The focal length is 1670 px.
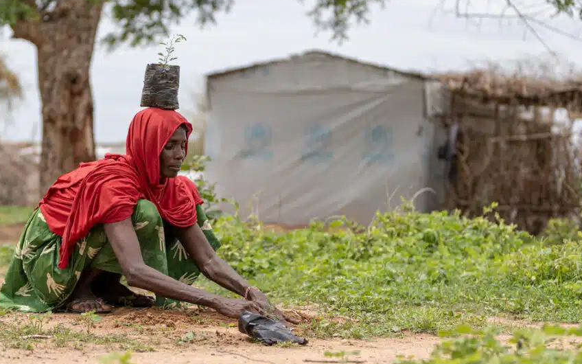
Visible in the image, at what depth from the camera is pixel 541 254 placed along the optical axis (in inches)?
455

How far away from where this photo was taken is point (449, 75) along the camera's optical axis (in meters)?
22.8

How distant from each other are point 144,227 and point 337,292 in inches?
90.4

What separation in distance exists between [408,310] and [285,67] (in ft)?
56.8

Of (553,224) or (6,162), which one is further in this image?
(6,162)

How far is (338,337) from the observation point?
814 centimetres

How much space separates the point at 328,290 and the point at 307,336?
2.90 meters

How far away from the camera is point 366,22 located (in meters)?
28.6

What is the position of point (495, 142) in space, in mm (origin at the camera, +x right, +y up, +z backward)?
(2835, 548, -23219)

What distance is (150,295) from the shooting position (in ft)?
35.7

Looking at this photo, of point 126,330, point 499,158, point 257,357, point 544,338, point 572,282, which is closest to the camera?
point 544,338

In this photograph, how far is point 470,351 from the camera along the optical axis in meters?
5.75

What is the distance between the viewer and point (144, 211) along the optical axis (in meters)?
8.72

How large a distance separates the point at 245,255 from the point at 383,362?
747 centimetres

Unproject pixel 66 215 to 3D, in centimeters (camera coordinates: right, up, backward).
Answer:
(-126, -19, -930)

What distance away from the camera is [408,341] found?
7983mm

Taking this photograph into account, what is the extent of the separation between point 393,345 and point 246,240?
7374mm

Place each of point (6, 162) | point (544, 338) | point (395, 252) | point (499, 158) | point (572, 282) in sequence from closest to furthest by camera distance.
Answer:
point (544, 338) → point (572, 282) → point (395, 252) → point (499, 158) → point (6, 162)

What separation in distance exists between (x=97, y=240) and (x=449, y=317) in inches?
77.8

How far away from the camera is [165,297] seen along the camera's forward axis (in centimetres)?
825

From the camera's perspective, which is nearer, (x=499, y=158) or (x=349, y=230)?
(x=349, y=230)

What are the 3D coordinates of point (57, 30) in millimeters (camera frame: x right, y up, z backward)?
(-3077, 1993, -21934)
